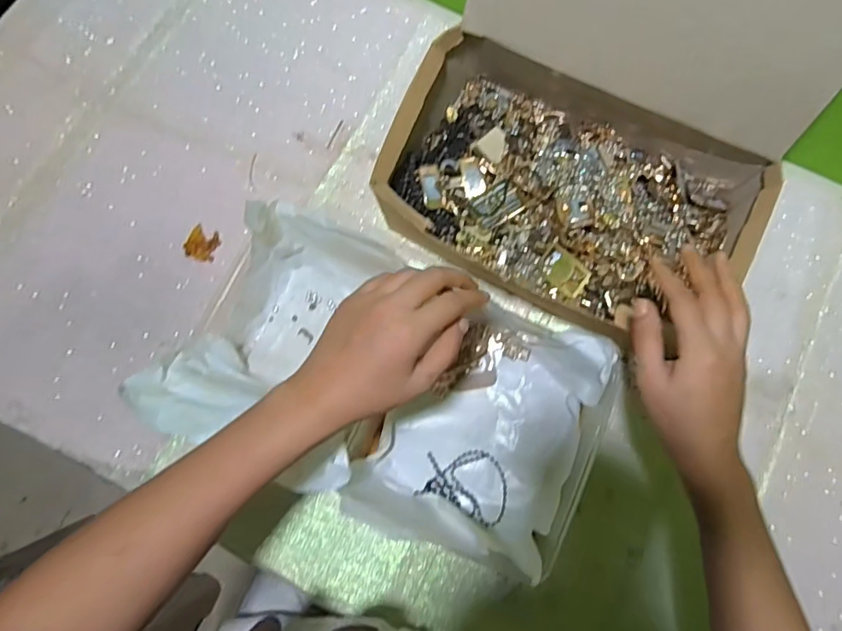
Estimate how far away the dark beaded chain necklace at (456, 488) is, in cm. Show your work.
Edge pixels: (418, 490), (508, 490)
Actual span ≈ 8.4 cm
Apparent span = 508 - 418 = 90 px
Focal length ≈ 540 px
Distance from the camera = focal length · actual span / apparent span = 540 · 8.4 / 90 = 50.4 cm
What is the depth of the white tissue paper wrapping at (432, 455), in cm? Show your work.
Edge pixels: (123, 381), (550, 569)
Actual span ≈ 42.3 cm
Apparent span = √((550 - 123)² + (569 - 381)²) = 467 px
Distance from the camera = focal length · actual span / apparent span = 540 · 42.3 / 467 = 48.9 cm
